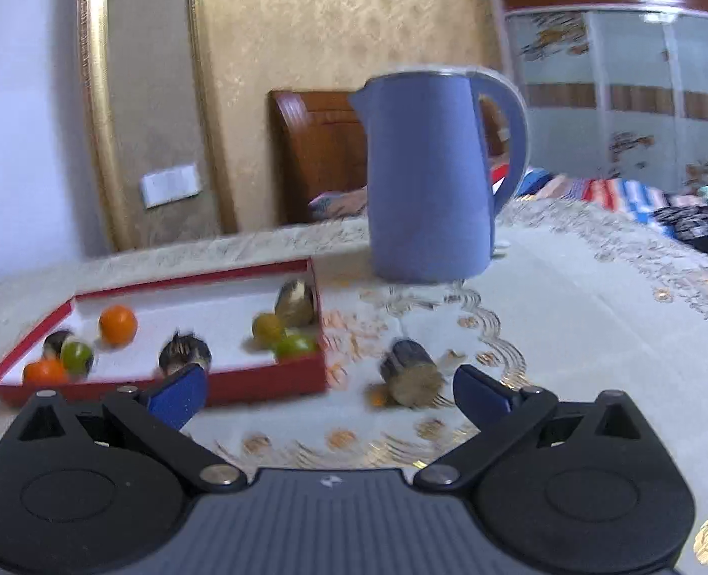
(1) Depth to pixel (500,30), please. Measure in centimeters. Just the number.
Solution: 233.5
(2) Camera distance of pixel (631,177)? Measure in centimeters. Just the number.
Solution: 244.4
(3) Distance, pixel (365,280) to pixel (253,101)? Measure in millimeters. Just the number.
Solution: 1007
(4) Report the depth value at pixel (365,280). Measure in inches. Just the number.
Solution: 16.4
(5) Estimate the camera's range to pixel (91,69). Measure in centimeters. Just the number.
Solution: 67.4
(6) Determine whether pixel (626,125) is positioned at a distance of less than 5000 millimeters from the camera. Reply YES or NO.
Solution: YES.
